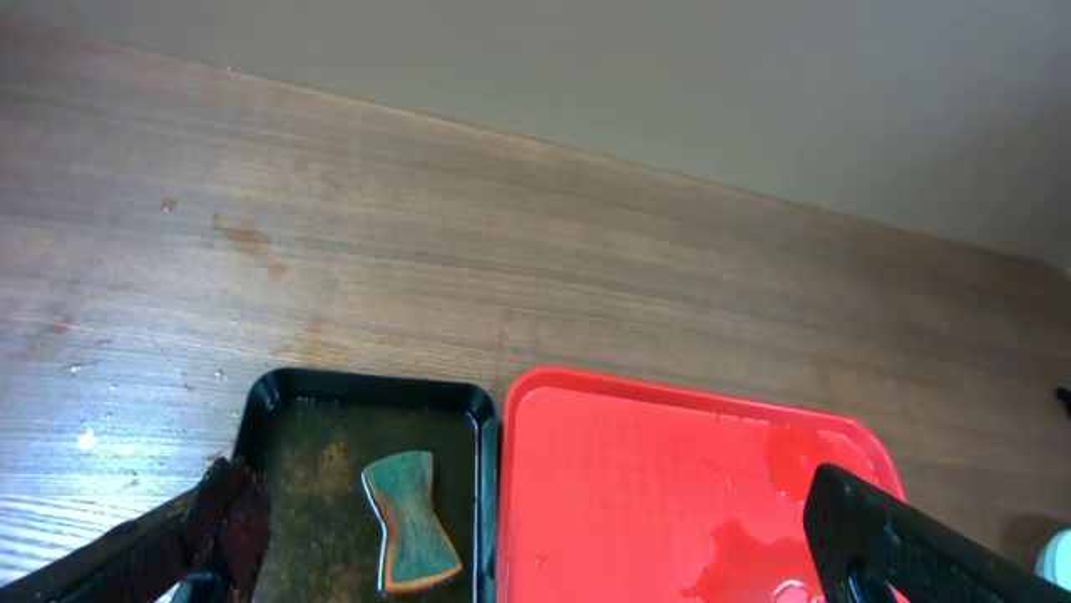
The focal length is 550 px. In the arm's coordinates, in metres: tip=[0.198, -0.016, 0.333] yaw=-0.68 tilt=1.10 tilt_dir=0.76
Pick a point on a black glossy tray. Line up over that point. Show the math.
Black glossy tray: at (325, 419)
Going straight down, the gripper lands: below the image
Offset right in the image ≈ -0.082 m
Offset up in the image ≈ 0.149 m
Image right, in the arm's axes = (cos(yaw), sin(yaw)) = (cos(-0.68), sin(-0.68)) = (0.778, -0.629)
Image up, in the arm's axes = (-sin(yaw), cos(yaw)) = (0.629, 0.778)
Move = offset right × image right + offset up × image up = -0.082 × (0.778, -0.629) + 0.149 × (0.629, 0.778) = (0.030, 0.168) m
New position = tip + move = (0.198, -0.016) + (0.030, 0.168) = (0.228, 0.152) m
Distance to move = √(0.030² + 0.168²) = 0.171 m
Lined up before moving (within 0.02 m)? 0.171 ≥ 0.02, so no
